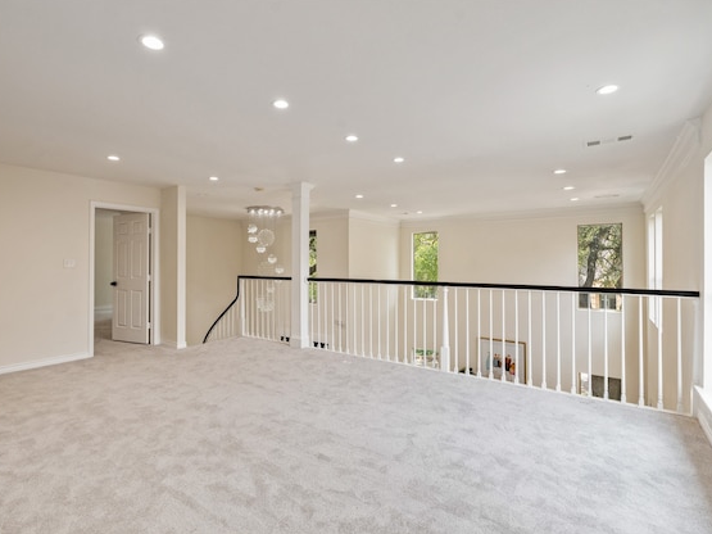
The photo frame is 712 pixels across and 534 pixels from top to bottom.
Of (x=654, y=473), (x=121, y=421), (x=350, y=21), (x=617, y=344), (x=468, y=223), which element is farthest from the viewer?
(x=468, y=223)

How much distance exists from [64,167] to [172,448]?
12.4 feet

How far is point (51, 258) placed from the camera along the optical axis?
4.51m

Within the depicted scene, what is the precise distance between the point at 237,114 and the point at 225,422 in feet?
7.71

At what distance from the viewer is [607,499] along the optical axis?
1892 millimetres

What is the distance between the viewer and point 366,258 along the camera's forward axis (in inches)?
337

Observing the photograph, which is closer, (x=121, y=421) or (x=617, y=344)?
(x=121, y=421)

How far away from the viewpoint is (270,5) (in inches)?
65.4

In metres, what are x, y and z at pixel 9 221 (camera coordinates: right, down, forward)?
(-3.94, -0.52, 4.17)

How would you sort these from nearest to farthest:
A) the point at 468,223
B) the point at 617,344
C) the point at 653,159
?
the point at 653,159, the point at 617,344, the point at 468,223

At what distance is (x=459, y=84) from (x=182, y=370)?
12.9 feet

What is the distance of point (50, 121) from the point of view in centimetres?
293

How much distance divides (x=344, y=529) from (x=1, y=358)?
15.2 ft

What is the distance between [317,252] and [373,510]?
7.01m

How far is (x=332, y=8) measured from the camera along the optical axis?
1679 millimetres

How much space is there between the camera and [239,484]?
199cm

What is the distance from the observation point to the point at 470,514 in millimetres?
1778

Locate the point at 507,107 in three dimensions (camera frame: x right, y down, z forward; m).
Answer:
(1.10, -1.17, 2.73)

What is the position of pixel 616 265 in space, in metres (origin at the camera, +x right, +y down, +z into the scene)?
(5.03, -0.04, 7.29)

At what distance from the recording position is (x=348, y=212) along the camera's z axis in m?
7.95

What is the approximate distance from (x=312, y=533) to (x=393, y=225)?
820 cm

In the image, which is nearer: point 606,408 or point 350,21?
point 350,21

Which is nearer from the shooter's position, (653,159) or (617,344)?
(653,159)
